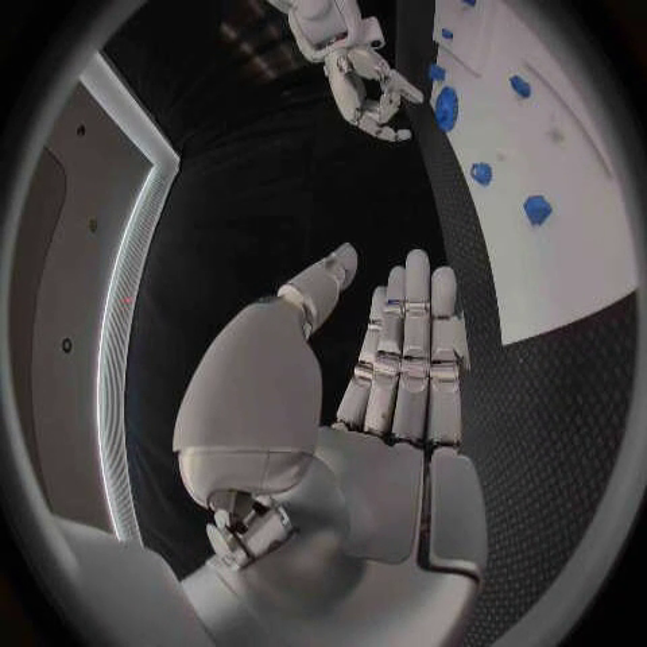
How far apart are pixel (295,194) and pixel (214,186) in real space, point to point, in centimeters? 66.6 centimeters.
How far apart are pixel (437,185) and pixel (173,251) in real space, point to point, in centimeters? 134.1 centimeters.
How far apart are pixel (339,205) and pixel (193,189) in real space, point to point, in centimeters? 116.5 centimeters.
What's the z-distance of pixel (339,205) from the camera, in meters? 0.668 meters.
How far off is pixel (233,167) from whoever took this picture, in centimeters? 94.0 centimeters.
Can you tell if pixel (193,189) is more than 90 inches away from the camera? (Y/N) N.
